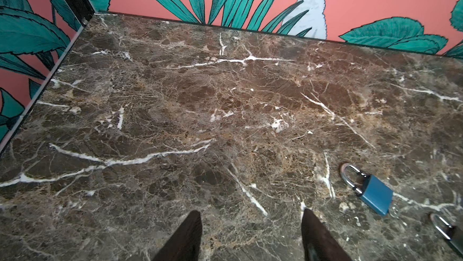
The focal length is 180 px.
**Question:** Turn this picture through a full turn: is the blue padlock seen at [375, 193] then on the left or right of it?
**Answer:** right

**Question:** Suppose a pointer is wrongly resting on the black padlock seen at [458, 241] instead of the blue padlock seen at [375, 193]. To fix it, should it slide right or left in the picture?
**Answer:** left

